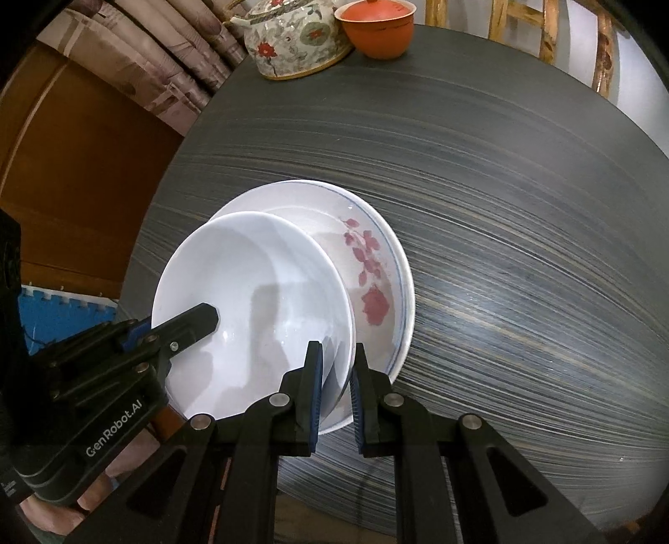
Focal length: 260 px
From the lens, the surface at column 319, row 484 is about 17.5 cm away.
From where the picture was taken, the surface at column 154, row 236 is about 26.8 cm away.
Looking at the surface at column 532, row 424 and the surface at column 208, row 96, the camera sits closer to the surface at column 532, row 424.
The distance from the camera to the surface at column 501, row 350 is 15.6 cm.
